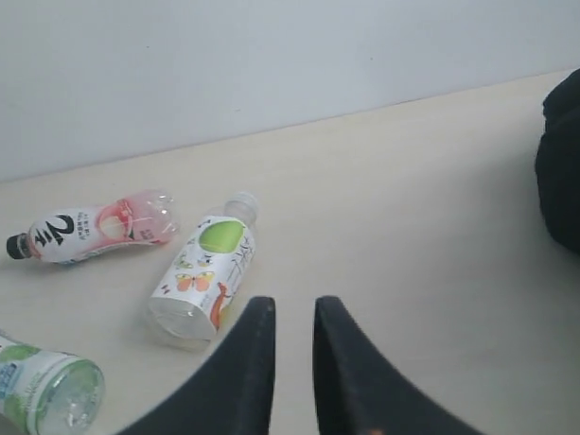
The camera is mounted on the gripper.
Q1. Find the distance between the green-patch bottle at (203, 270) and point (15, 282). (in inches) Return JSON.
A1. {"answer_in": 11.8}

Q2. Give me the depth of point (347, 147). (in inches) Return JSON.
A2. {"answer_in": 25.7}

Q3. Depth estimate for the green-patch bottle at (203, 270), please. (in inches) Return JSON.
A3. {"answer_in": 17.6}

